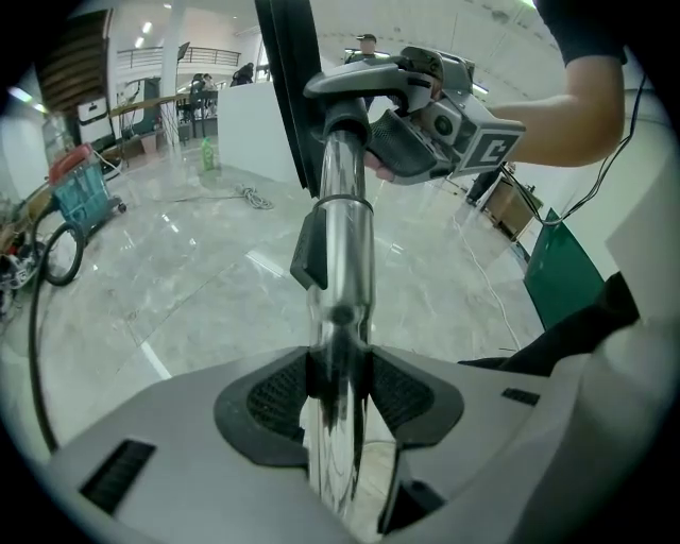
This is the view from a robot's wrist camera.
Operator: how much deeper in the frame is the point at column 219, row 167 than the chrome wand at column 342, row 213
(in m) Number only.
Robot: 0.796
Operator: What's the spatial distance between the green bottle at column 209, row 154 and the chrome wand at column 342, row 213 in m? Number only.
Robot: 1.346
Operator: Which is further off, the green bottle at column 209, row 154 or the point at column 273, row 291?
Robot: green bottle at column 209, row 154
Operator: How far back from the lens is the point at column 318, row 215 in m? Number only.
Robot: 0.111
